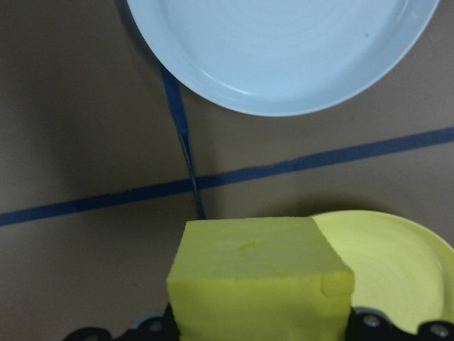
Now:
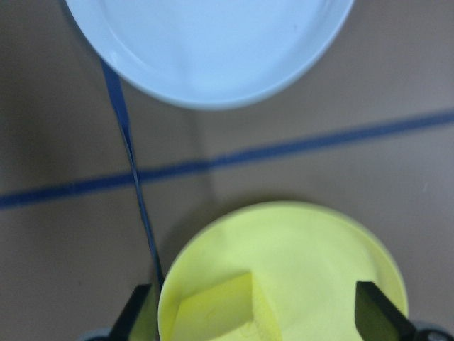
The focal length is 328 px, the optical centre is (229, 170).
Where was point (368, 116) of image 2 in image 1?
[439, 118]
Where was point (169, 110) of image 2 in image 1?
[230, 115]
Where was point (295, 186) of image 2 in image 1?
[359, 190]
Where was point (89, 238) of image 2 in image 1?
[147, 244]
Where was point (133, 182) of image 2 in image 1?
[191, 189]
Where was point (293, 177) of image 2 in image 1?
[357, 182]
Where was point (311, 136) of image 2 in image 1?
[378, 139]
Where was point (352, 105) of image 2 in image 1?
[423, 106]
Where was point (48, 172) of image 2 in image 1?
[105, 180]
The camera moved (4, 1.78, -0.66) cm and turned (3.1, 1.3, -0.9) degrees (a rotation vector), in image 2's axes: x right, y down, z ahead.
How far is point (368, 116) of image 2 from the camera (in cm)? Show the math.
In image 1: (439, 118)
Lens distortion: small
With the camera's turn undone = (439, 118) rotated by (-3.1, -1.3, 0.9) degrees = (428, 140)
Shift in x = 428 - 368 = 60 px
Pixels from centre = 428 - 229 = 199 px
Depth = (focal length · move right - pixels from centre · move ahead) / shift = (328 · 4 - 199 · (-0.66)) / 60 = (1312 - (-131.34)) / 60 = 1443.34 / 60 = 24.1 cm
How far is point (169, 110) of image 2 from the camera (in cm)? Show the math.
In image 1: (230, 115)
Lens distortion: small
With the camera's turn undone = (230, 115) rotated by (-3.1, -1.3, 0.9) degrees = (223, 133)
Shift in x = 223 - 169 = 54 px
Pixels from centre = 223 - 229 = -6 px
Depth = (focal length · move right - pixels from centre · move ahead) / shift = (328 · 4 - (-6) · (-0.66)) / 54 = (1312 - 3.96) / 54 = 1308.04 / 54 = 24.2 cm
